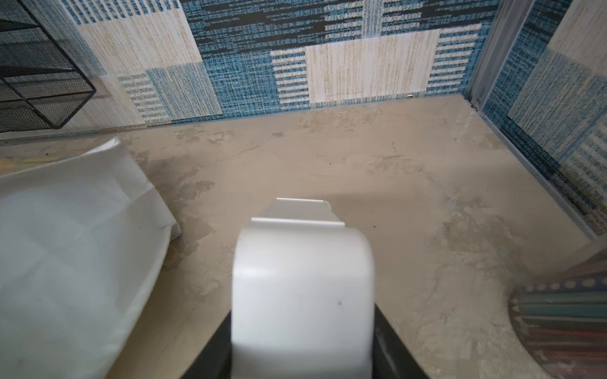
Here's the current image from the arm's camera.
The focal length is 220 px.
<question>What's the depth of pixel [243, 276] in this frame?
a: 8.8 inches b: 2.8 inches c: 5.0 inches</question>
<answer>b: 2.8 inches</answer>
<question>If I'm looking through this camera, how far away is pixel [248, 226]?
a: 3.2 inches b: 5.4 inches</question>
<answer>a: 3.2 inches</answer>
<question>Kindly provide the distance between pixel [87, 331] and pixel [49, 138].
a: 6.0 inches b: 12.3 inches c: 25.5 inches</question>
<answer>c: 25.5 inches</answer>
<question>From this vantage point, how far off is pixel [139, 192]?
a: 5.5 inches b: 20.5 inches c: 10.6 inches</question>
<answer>c: 10.6 inches</answer>
